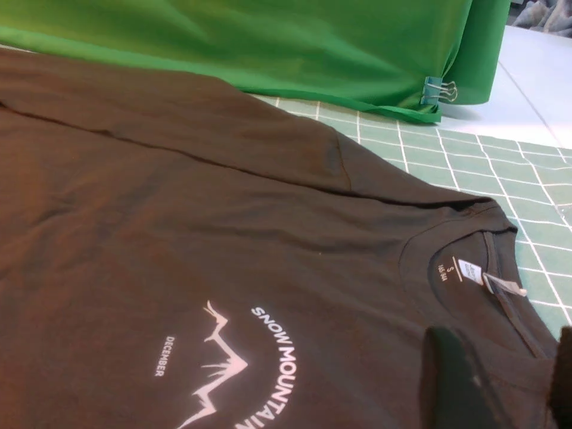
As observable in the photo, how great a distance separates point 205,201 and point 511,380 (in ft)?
0.838

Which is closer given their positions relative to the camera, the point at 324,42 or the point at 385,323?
the point at 385,323

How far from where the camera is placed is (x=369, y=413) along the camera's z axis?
0.934ft

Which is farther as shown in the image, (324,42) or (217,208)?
(324,42)

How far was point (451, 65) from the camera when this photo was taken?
0.639 m

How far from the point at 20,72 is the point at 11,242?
29.0 centimetres

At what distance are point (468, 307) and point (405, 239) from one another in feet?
0.263

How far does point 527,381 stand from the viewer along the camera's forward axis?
0.309 metres

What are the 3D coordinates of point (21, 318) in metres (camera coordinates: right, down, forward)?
(-0.147, 0.058, 0.311)

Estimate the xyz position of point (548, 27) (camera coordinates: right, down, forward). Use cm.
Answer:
(71.8, -51.4, 145.8)

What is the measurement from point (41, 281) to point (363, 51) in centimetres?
44.6

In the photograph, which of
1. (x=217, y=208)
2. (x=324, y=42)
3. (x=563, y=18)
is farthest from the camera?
(x=563, y=18)

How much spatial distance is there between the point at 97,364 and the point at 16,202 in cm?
16.7

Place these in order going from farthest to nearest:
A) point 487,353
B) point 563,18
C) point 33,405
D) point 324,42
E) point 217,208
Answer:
point 563,18 > point 324,42 > point 217,208 > point 487,353 > point 33,405

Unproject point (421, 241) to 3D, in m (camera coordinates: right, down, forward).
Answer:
(0.109, 0.021, 0.428)

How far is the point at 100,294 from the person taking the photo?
1.092 ft

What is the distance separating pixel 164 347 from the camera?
305 mm

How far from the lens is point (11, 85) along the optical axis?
553mm

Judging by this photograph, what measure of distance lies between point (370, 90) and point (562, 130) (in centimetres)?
27.1

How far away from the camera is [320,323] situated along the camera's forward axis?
334 mm

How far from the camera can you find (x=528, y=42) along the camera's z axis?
111.4cm

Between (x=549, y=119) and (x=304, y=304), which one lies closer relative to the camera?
(x=304, y=304)

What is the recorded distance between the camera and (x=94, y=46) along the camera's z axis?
0.660 metres
